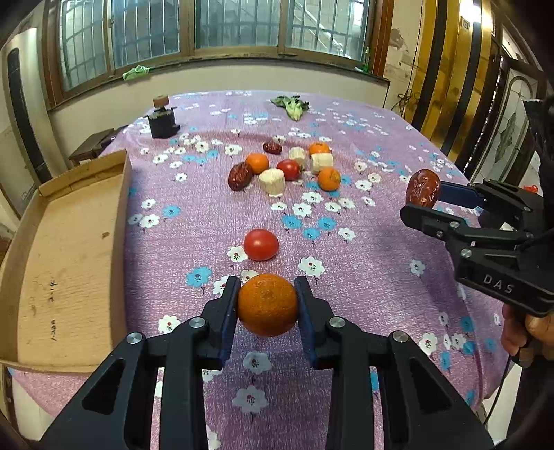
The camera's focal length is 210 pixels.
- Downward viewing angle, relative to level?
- about 48 deg
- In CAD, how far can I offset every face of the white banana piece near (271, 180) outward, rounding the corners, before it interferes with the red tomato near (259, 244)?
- about 8.1 centimeters
